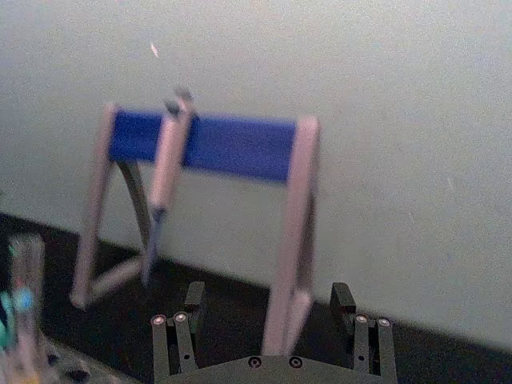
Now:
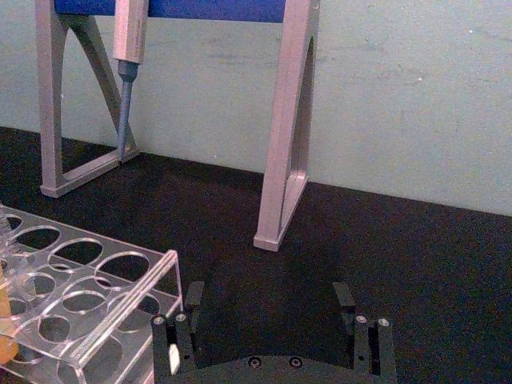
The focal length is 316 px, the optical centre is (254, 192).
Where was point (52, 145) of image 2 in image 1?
[87, 260]
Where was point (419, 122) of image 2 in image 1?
[415, 256]
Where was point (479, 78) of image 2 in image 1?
[465, 222]
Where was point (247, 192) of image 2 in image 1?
[255, 311]
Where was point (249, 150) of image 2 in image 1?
[259, 267]
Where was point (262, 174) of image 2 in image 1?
[269, 290]
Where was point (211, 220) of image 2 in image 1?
[218, 343]
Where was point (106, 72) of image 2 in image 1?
[140, 196]
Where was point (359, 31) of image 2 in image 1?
[356, 177]
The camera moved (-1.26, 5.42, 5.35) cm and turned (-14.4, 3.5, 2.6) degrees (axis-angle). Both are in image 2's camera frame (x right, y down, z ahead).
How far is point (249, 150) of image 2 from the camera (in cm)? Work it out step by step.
Match in image 1: (259, 267)
Lens distortion: small
Without the rotation = (259, 267) rotated by (14.4, -3.5, -2.6) degrees = (241, 186)
Shift in y = 186 − 150 = 36 px
Pixels from centre = 186 − 192 = -6 px
Depth = (focal length × move down − pixels from centre × move ahead) / shift = (316 × 5.42 − (-6) × 5.35) / 36 = (1712.72 − (-32.1)) / 36 = 1744.82 / 36 = 48.5 cm
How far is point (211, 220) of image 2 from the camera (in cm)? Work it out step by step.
Match in image 1: (218, 343)
Lens distortion: small
Without the rotation = (218, 343) rotated by (14.4, -3.5, -2.6) degrees = (207, 257)
Shift in y = 257 − 220 = 37 px
Pixels from centre = 257 − 192 = 65 px
Depth = (focal length × move down − pixels from centre × move ahead) / shift = (316 × 5.42 − 65 × 5.35) / 37 = (1712.72 − 347.75) / 37 = 1364.97 / 37 = 36.9 cm
